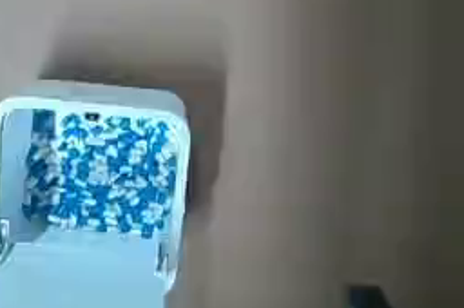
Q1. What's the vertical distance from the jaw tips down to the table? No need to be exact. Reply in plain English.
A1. The tips are 483 mm up.

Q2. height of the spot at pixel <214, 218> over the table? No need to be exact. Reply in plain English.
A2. It's 0 mm up.

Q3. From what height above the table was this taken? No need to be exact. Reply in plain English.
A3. The camera is at 631 mm.

